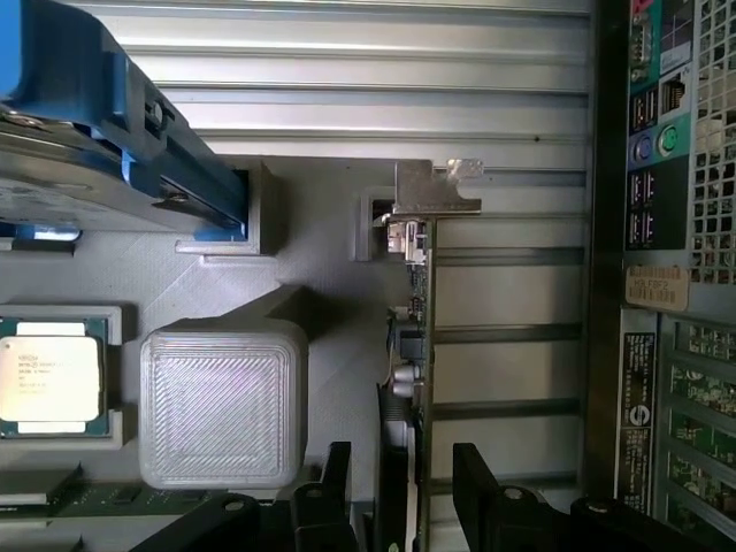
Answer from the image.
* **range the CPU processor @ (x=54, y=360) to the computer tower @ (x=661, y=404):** 28 cm
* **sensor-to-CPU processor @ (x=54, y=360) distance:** 19 cm
